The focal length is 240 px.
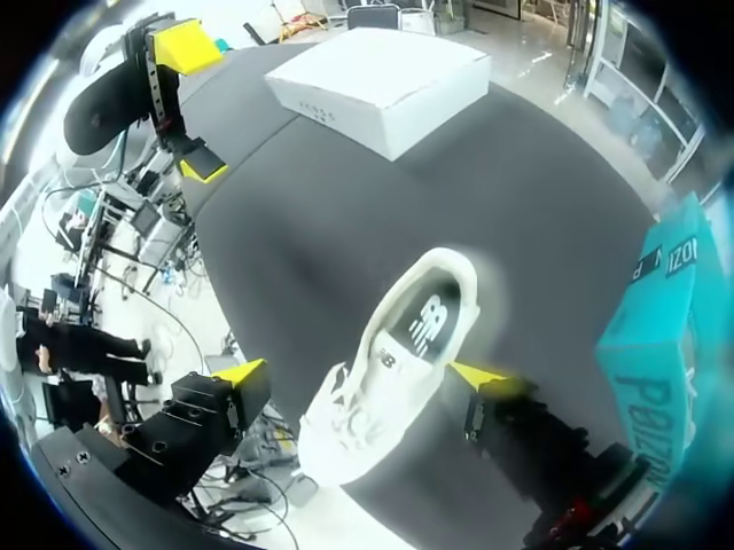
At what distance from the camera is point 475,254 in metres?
0.269

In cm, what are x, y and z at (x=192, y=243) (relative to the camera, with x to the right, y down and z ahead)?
(-127.0, -26.0, 151.3)

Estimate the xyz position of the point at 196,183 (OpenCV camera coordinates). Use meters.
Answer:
(-0.418, -0.241, 0.486)

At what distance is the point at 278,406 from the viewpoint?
284 mm

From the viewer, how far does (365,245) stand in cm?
31.0

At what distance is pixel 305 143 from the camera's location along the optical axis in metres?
0.397

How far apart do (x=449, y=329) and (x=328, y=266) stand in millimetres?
175

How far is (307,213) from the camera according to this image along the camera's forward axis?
348mm

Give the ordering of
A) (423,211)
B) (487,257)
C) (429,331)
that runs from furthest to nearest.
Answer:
(423,211)
(487,257)
(429,331)

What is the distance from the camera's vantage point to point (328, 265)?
1.040ft

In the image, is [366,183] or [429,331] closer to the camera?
[429,331]

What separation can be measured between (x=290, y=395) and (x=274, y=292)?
145mm

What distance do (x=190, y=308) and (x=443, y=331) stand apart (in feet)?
5.681

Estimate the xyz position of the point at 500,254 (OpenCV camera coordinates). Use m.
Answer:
(0.172, -0.028, 0.260)

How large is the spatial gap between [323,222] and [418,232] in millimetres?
132

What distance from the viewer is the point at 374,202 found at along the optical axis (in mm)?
323

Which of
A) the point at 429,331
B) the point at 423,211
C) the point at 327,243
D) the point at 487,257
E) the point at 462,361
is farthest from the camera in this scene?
the point at 327,243

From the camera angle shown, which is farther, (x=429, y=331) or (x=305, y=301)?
(x=305, y=301)

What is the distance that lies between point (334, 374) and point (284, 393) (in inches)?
3.17

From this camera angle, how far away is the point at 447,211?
0.958 ft

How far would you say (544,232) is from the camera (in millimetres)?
249

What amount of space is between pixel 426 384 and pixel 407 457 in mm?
153
